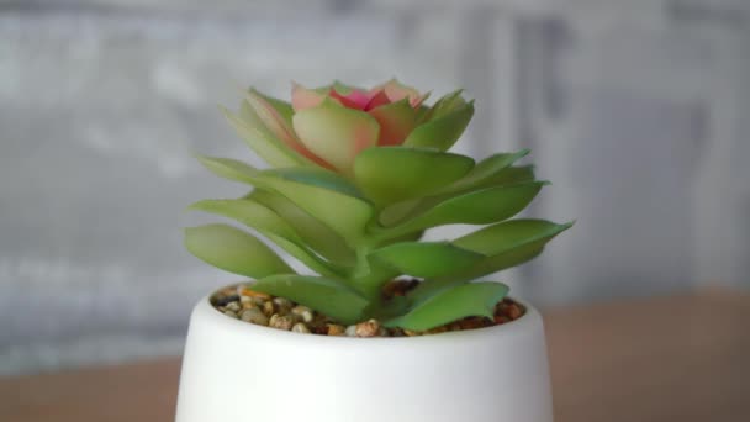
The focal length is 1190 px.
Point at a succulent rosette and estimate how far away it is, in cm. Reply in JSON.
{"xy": [370, 206], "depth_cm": 25.0}
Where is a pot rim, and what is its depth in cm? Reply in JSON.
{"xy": [311, 339], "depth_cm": 24.2}
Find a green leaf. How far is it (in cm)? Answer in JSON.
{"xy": [469, 209], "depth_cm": 25.8}
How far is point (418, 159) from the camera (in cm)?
24.4
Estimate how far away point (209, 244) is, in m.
0.274
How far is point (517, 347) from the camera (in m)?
0.250
